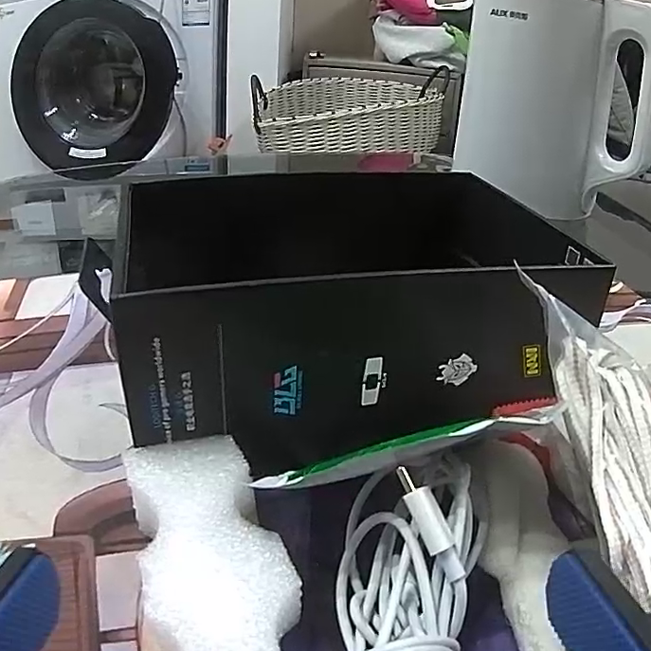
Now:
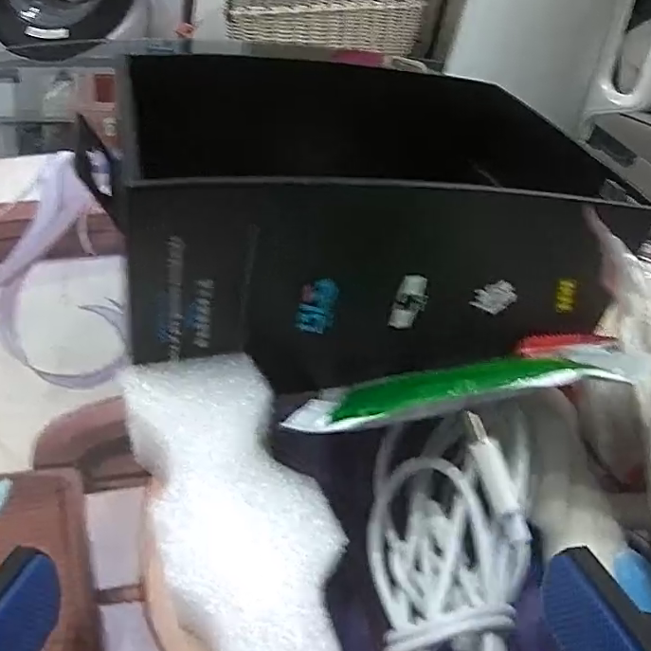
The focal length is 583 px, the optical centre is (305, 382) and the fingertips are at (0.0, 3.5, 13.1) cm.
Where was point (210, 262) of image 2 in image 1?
[187, 358]
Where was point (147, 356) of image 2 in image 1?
[146, 440]
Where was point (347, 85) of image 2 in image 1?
[320, 192]
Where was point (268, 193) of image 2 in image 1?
[232, 296]
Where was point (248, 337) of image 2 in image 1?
[230, 421]
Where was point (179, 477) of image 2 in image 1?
[162, 533]
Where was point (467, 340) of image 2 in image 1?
[442, 413]
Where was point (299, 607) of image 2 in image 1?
[255, 638]
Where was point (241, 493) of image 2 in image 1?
[212, 546]
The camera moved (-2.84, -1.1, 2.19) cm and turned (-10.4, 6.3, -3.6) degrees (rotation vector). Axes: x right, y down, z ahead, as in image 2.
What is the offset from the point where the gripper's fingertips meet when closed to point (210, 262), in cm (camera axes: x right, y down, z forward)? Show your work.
Same point in image 1: (187, 358)
Lens distortion: small
Corrected for the turn = (187, 358) rotated by (10.4, -6.3, 3.6) degrees = (120, 238)
Disparity in x = 120 - 210 = -90 px
Pixels from centre = 120 - 305 = -185 px
Depth = (focal length · move right - pixels from centre · move ahead) / disparity = (583 · (-2.84) - (-185) · 2.19) / (-90) = (-1655.72 - (-405.15)) / (-90) = -1250.57 / (-90) = 13.9 cm
Right of the camera = (x - centre x) · depth / focal length = (210 - 305) · 13.9 / 583 = -2.3 cm
Down from the camera = (y - centre y) · depth / focal length = (262 - 382) · 13.9 / 583 = -2.9 cm
Offset = (right, down, depth) - fingertips = (-2.3, -2.9, 13.9) - (0.0, 3.5, 13.1) = (-2.3, -6.4, 0.8) cm
Between the fingers? no
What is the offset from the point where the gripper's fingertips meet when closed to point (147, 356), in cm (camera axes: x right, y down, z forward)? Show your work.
Same point in image 1: (146, 440)
Lens distortion: small
Corrected for the turn = (146, 440) rotated by (10.4, -6.3, 3.6) degrees = (74, 321)
Disparity in x = 74 - 147 = -73 px
Pixels from centre = 74 - 305 = -231 px
Depth = (focal length · move right - pixels from centre · move ahead) / disparity = (583 · (-2.84) - (-231) · 2.19) / (-73) = (-1655.72 - (-505.89)) / (-73) = -1149.83 / (-73) = 15.8 cm
Right of the camera = (x - centre x) · depth / focal length = (147 - 305) · 15.8 / 583 = -4.3 cm
Down from the camera = (y - centre y) · depth / focal length = (356 - 382) · 15.8 / 583 = -0.7 cm
Offset = (right, down, depth) - fingertips = (-4.3, -0.7, 15.8) - (0.0, 3.5, 13.1) = (-4.3, -4.2, 2.7) cm
Between the fingers? no
